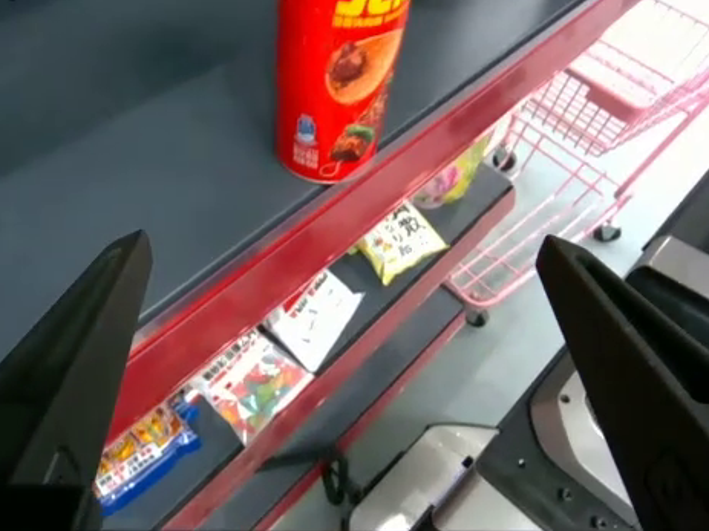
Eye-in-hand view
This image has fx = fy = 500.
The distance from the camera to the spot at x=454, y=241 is 843 mm.
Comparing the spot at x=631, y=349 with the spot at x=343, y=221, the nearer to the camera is the spot at x=631, y=349.
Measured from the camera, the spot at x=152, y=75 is 353 mm away.
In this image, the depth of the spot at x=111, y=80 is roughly 345 mm.
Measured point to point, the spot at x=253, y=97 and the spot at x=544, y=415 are 323 mm apart.
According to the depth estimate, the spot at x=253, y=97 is 352 mm from the camera.
